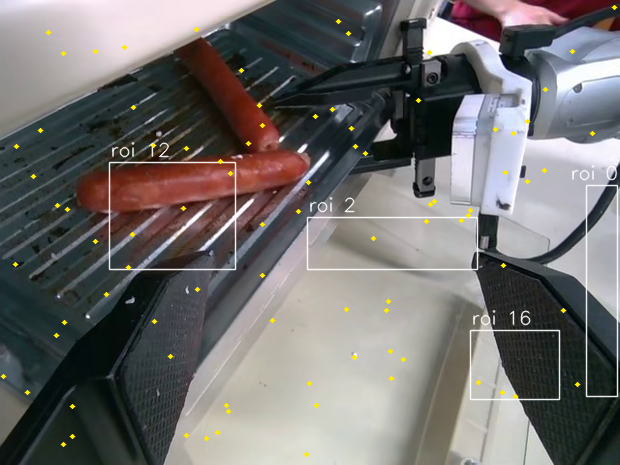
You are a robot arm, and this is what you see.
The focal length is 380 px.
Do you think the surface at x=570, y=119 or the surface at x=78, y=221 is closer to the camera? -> The surface at x=78, y=221
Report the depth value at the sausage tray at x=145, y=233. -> Approximately 17.3 centimeters
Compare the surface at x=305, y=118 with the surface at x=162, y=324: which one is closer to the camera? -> The surface at x=162, y=324
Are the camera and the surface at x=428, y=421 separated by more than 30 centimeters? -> Nope
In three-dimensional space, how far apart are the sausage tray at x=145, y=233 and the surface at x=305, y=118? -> Approximately 11.2 centimeters
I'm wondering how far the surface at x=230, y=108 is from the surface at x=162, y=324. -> Approximately 16.6 centimeters
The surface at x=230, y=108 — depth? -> Approximately 21.0 centimeters
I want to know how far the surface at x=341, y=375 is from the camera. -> Approximately 20.8 centimeters
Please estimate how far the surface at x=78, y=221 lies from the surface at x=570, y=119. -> Approximately 24.7 centimeters
